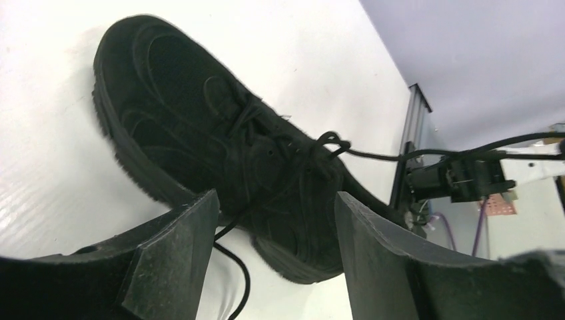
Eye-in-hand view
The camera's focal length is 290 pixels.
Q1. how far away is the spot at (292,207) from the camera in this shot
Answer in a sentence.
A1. The camera is 8.4 inches from the spot at (292,207).

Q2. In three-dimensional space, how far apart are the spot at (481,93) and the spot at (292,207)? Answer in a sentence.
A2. My estimate is 26.6 inches.

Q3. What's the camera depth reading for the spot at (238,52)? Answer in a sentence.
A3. Its depth is about 12.2 inches.

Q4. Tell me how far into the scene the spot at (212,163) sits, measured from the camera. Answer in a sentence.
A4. The spot at (212,163) sits about 7.6 inches away.

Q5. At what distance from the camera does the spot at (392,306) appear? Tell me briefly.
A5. Approximately 2.7 inches.

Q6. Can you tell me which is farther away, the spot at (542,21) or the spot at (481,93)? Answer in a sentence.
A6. My answer is the spot at (481,93).

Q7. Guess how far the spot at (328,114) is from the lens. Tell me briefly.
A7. Somewhere near 16.2 inches.

